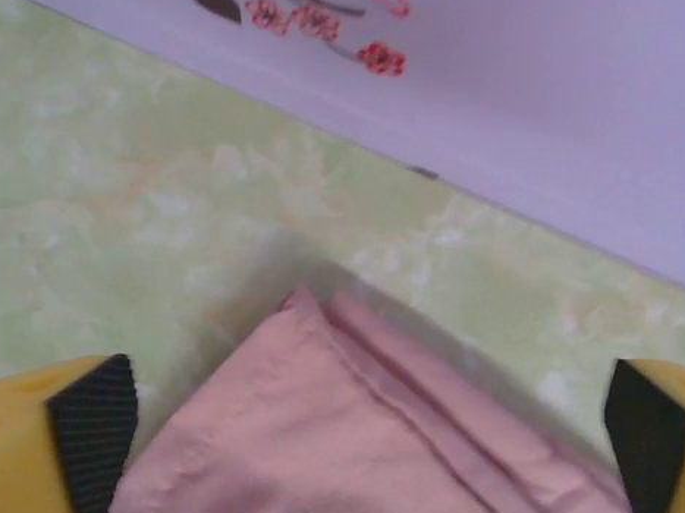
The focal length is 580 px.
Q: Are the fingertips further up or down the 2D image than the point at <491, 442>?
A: up
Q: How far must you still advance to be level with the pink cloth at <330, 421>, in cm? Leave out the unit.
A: 10.5
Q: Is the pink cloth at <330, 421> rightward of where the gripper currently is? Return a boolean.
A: false
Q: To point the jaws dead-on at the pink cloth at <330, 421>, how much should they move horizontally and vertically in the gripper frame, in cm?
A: left 1.8; down 15.7
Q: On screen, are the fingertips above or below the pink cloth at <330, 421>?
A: above
